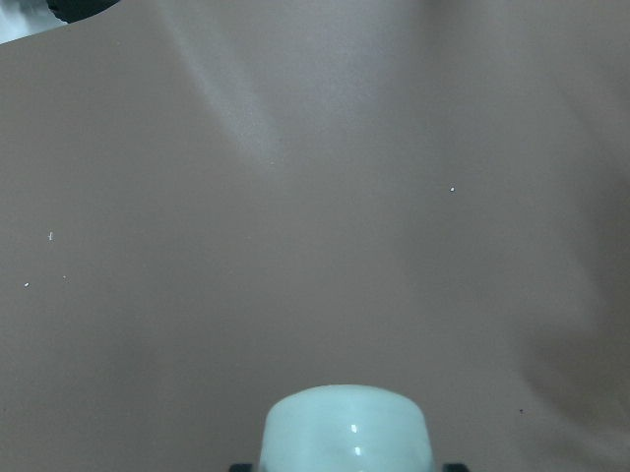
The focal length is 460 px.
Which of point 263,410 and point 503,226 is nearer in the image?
point 263,410

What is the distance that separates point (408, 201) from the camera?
0.406 m

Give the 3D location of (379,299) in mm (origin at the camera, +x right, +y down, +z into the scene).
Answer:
(53, 50, 377)

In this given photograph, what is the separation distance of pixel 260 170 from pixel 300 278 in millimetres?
104

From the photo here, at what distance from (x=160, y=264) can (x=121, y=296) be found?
0.039 meters

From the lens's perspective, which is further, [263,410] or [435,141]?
[435,141]

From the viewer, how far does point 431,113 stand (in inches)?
17.18

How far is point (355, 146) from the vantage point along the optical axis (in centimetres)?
41.9

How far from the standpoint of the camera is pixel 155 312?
1.180ft

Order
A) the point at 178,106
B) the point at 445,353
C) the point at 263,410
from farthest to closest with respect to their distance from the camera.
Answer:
1. the point at 178,106
2. the point at 445,353
3. the point at 263,410

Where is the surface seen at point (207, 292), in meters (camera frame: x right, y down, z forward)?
(-0.087, 0.043, 0.368)

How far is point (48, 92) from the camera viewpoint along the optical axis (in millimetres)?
412

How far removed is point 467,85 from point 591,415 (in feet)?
1.025

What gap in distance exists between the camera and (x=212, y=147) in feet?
1.338

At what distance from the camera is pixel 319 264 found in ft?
1.254

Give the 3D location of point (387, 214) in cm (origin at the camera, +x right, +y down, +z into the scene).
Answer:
(6.3, -2.1, 40.1)

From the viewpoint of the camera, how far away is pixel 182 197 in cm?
39.1

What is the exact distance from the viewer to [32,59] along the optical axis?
421 millimetres

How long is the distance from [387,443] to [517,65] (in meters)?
0.441

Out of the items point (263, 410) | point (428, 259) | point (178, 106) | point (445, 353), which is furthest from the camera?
point (178, 106)

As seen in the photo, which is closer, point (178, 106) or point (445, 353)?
point (445, 353)

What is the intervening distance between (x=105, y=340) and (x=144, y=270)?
6.0 centimetres

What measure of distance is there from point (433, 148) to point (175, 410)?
1.022 ft
